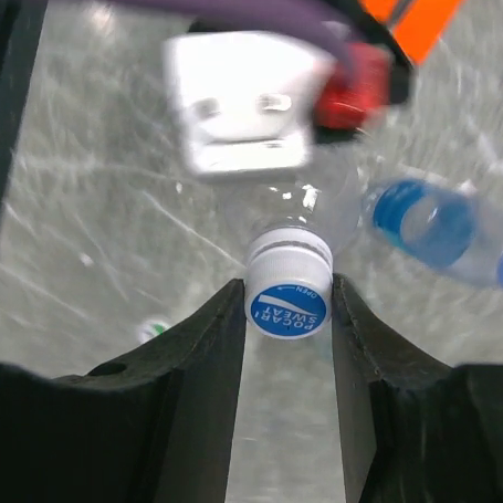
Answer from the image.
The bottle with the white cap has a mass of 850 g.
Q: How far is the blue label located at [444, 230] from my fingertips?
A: Distance from the fingertips to the blue label located at [444, 230]: 0.188 m.
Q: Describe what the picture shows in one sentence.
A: A black two-fingered gripper is positioned around the white cap of a bottle above a grey marbled surface, with another clear bottle and some blurry colourful objects nearby.
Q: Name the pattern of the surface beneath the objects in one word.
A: Marbled
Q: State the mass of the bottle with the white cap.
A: The bottle with the white cap has a mass of 850 g.
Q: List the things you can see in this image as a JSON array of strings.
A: ["bottle with a white cap", "clear bottle with a blue label", "black gripper fingers", "blurry white object", "blurry red object", "purple strip", "orange object", "small green and white object", "grey marbled surface"]
